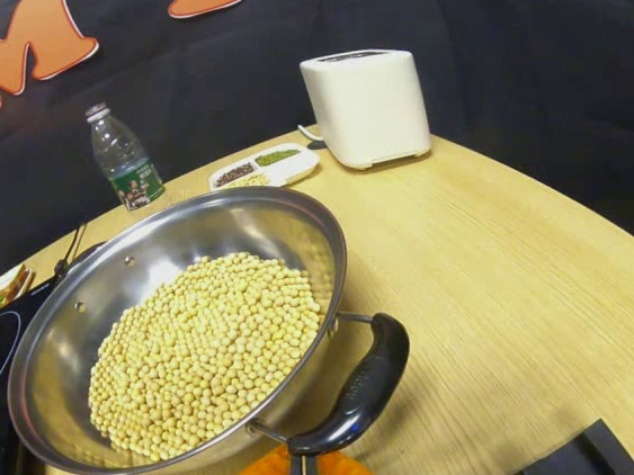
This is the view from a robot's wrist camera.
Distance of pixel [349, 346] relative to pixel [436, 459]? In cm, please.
9.5 cm.
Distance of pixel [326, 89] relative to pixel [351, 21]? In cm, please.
44.5 cm.
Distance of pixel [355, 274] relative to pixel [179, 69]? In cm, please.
60.2 cm.
